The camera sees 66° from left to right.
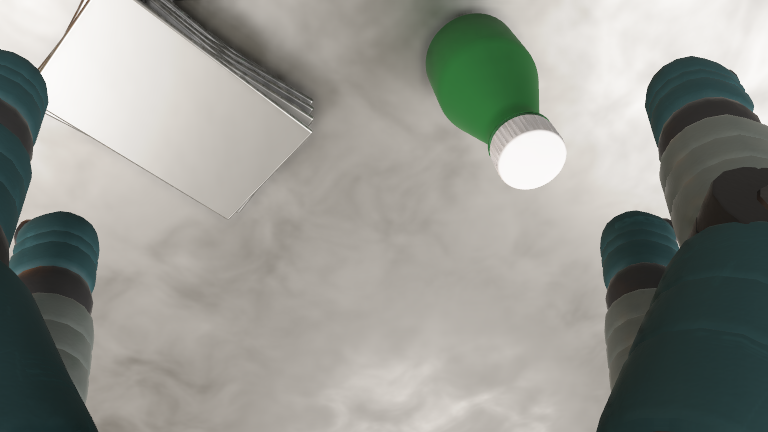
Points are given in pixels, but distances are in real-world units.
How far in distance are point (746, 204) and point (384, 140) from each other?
0.353 metres

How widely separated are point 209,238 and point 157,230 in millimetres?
37

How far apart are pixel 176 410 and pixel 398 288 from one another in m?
0.251

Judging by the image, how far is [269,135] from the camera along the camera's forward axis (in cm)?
37.0

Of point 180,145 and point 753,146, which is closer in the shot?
point 753,146

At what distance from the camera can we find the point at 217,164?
1.241ft

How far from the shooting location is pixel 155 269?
46.3cm

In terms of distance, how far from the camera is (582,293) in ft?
1.764

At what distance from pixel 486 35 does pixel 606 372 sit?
418 millimetres

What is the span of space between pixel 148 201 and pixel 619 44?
34.2 centimetres

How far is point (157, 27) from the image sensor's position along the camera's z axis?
0.323 m

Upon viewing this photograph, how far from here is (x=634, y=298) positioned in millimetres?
115

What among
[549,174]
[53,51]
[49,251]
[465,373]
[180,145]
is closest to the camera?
[49,251]

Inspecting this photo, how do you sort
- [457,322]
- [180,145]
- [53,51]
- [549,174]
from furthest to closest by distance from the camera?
[457,322], [180,145], [53,51], [549,174]

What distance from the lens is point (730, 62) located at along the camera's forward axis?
414 mm

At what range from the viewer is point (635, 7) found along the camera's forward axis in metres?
0.382

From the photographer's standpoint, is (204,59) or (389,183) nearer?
(204,59)

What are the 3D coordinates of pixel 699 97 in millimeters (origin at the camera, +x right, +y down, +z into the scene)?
(54, -20, 102)

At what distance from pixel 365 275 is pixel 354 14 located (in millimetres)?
215

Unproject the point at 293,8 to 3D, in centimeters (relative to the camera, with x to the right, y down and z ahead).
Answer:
(-5.4, -12.4, 35.7)

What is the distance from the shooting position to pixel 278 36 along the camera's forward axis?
0.366 meters

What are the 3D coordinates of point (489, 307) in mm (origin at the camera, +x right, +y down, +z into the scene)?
(95, 82, 534)
